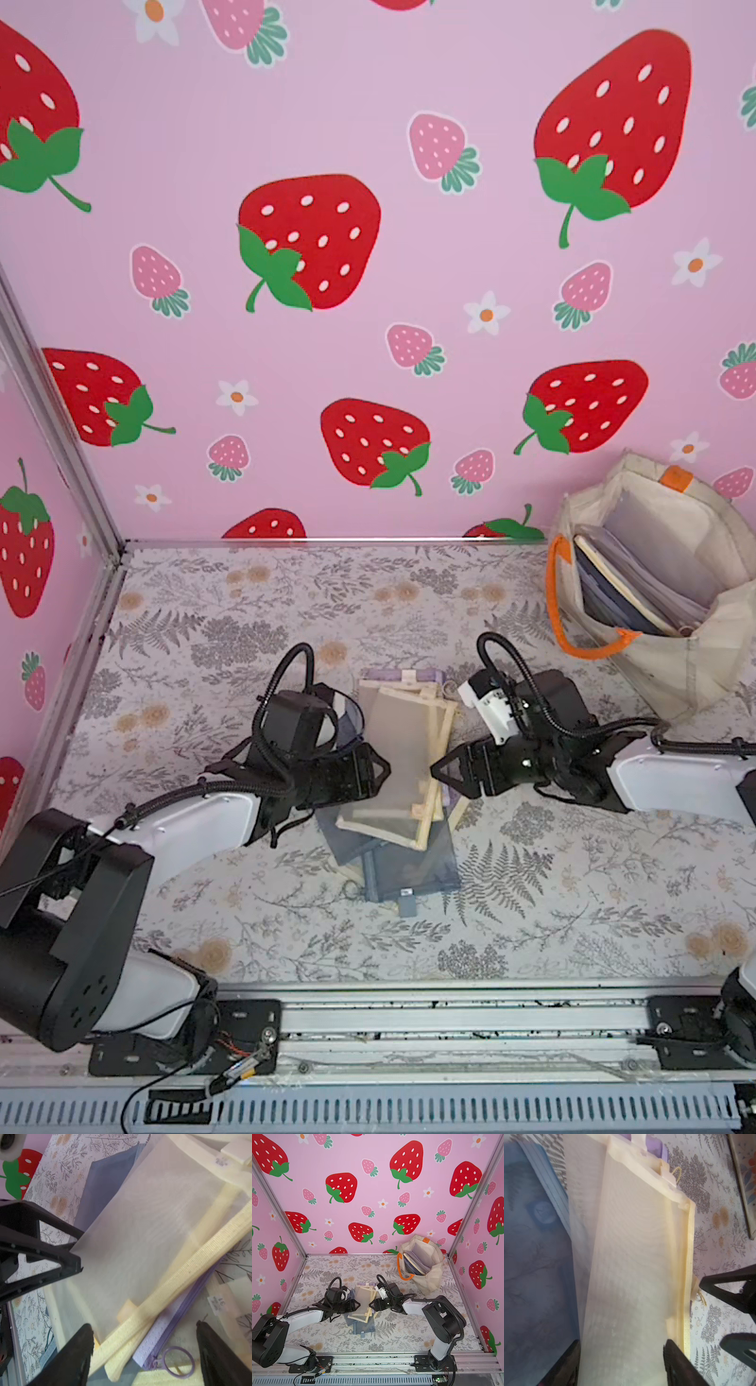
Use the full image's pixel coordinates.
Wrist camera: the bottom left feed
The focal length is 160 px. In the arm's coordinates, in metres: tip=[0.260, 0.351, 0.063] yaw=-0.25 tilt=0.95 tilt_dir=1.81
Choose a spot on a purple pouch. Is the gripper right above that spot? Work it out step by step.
Purple pouch: at (162, 1337)
Spot straight below the gripper: (167, 1327)
Offset right in the picture ≈ -0.006 m
Offset up in the picture ≈ -0.007 m
Picture right, in the arm's axes = (cos(yaw), sin(yaw)) = (cos(-0.25), sin(-0.25)) = (0.969, -0.247)
Picture up, in the arm's axes = (-sin(yaw), cos(yaw)) = (0.247, 0.969)
Move = offset right × picture right + offset up × picture up = -0.006 × (0.969, -0.247) + (-0.007) × (0.247, 0.969) = (-0.008, -0.005) m
New position = tip + move = (0.260, 0.351) + (-0.008, -0.005) = (0.252, 0.346) m
Distance to move = √((-0.008)² + (-0.005)²) = 0.009 m
Lined up (within 0.02 m)? 0.009 < 0.02, so yes
